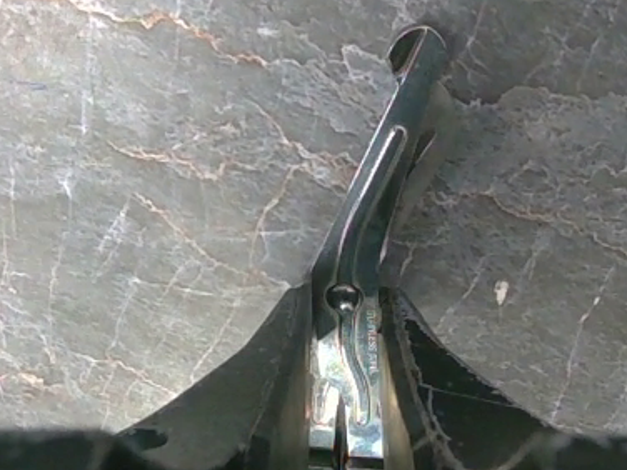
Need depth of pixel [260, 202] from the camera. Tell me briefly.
147 mm.

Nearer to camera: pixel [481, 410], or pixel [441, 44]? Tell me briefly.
Pixel [481, 410], I think.

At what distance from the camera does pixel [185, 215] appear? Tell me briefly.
Maybe 149 mm.

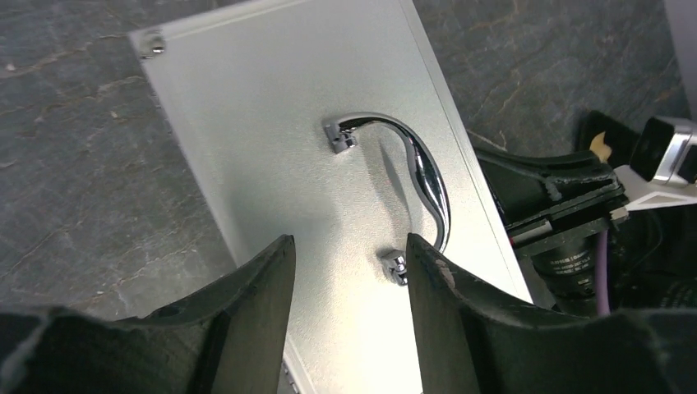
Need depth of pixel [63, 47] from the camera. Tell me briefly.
295 mm.

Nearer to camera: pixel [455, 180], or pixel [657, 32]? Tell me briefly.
Pixel [455, 180], I think.

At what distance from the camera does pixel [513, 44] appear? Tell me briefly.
Maybe 434 mm.

